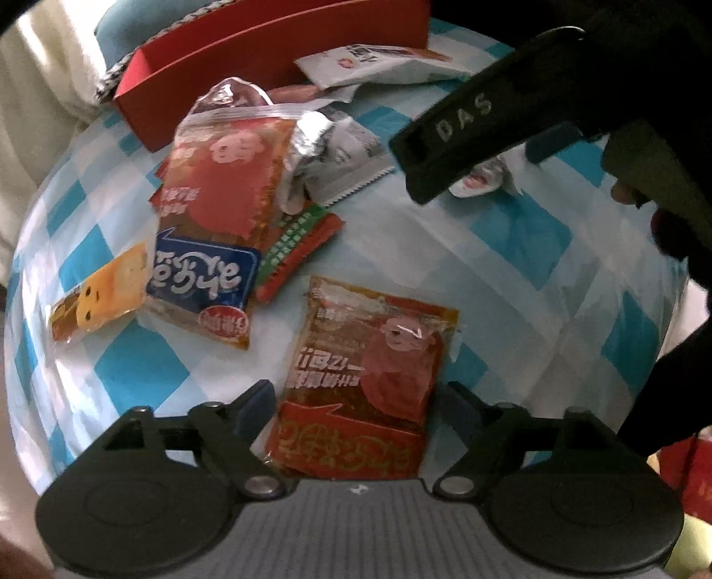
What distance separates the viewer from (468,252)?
171mm

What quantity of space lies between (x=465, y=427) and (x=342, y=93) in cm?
21.1

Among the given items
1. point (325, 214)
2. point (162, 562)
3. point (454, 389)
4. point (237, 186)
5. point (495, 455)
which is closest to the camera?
point (162, 562)

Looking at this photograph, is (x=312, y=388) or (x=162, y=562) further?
(x=312, y=388)

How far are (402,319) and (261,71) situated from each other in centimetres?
23.1

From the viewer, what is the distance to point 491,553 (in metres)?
0.04

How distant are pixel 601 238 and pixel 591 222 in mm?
13

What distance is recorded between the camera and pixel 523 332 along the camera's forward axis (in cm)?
15.4

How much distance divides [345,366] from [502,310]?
0.277 feet

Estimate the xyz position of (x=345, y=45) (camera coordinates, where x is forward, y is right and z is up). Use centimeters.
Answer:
(21.9, -1.1, 22.5)

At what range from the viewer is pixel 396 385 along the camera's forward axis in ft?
0.44

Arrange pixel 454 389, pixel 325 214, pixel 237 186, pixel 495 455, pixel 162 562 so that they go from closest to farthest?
pixel 162 562
pixel 495 455
pixel 454 389
pixel 237 186
pixel 325 214

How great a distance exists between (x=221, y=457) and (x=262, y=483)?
0.051ft

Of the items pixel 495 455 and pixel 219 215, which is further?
pixel 219 215

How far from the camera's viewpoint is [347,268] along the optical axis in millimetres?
170

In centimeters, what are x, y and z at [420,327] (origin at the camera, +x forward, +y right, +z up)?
(14.4, 2.7, -0.8)

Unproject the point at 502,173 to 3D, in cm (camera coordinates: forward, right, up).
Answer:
(18.2, 9.0, 8.5)

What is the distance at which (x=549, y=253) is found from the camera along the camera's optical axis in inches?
6.64

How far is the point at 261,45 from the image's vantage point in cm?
19.0

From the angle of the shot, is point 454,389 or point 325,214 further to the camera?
point 325,214

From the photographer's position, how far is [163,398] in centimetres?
15.2

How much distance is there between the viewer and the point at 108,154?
0.785 feet

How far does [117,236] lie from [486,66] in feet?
1.15
